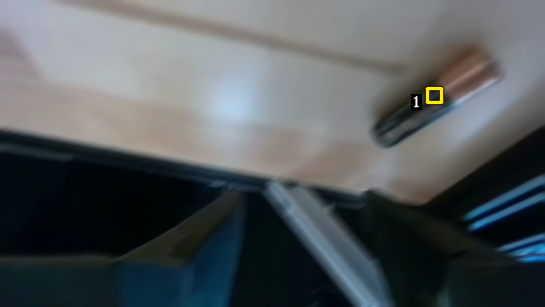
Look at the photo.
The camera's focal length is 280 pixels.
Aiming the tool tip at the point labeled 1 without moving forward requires 0.053 m right and 0.040 m up.
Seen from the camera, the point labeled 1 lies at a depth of 0.112 m.
